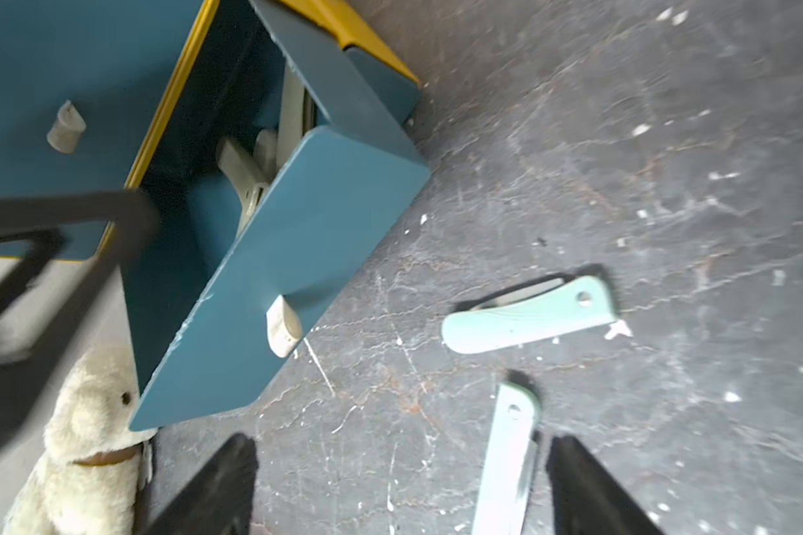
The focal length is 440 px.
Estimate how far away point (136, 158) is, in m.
0.24
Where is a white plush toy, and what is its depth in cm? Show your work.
Location: (68, 516)
Opposite edges: (37, 462), (133, 503)
Apparent size = √((133 − 37)² + (503 − 462)²) = 104 px
Real size ≈ 10.4 cm
Distance = focal length × real size / apparent size = 440 × 10.4 / 104 = 44.0 cm
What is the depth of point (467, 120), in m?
0.28
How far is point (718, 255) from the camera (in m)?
0.18
